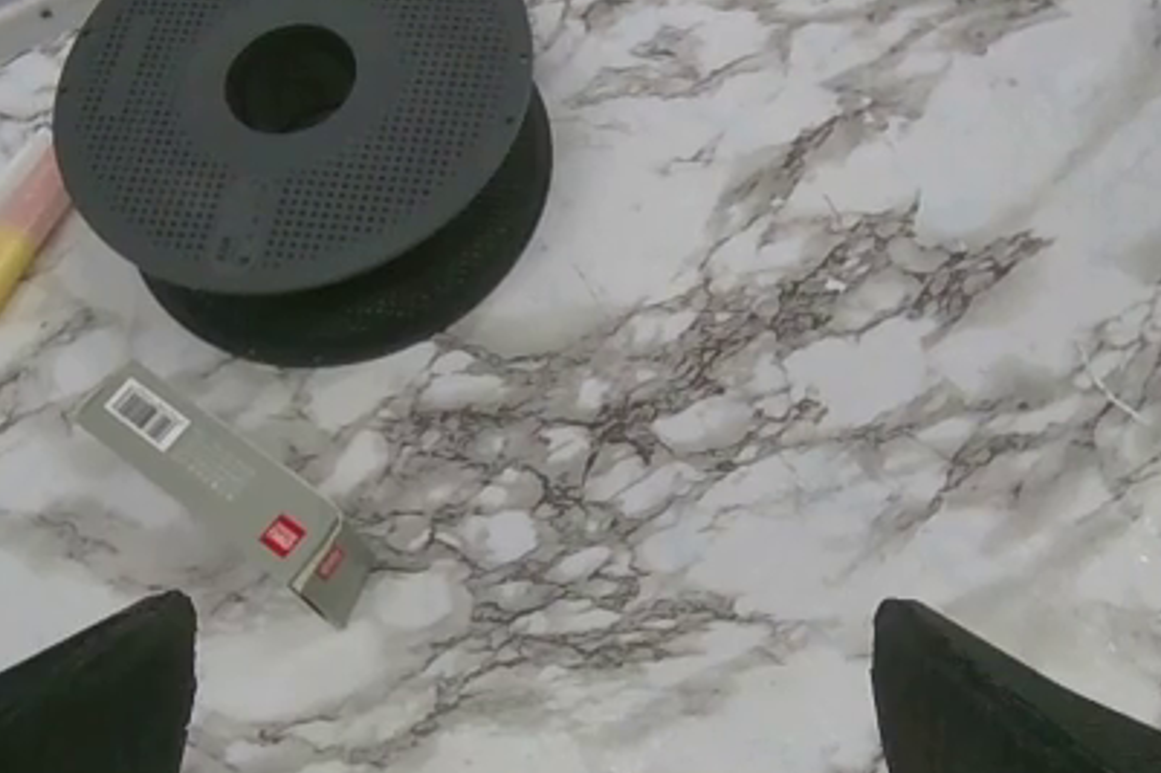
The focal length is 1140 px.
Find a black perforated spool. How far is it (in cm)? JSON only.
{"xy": [293, 108], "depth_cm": 48.5}
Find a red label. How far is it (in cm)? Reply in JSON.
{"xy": [288, 534], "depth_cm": 40.3}
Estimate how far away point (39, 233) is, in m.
0.516
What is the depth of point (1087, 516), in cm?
43.3
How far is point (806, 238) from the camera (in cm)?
48.6
